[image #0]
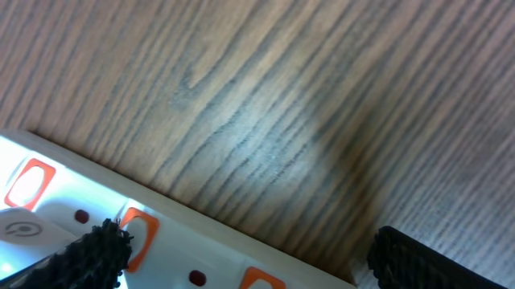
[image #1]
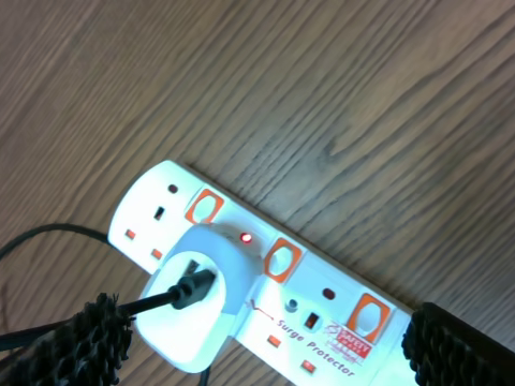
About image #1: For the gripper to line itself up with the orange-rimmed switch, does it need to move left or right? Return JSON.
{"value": "right"}
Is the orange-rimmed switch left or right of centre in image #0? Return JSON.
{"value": "left"}
